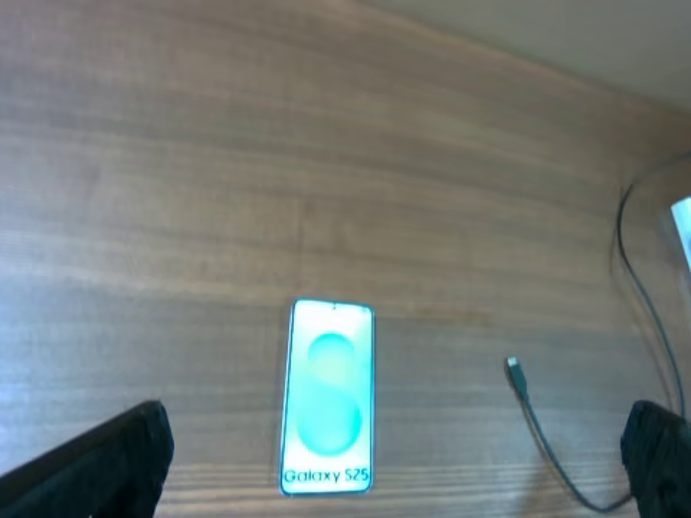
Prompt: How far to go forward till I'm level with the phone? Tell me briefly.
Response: Still 200 millimeters.

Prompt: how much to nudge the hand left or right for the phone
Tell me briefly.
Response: Roughly 55 millimeters to the left.

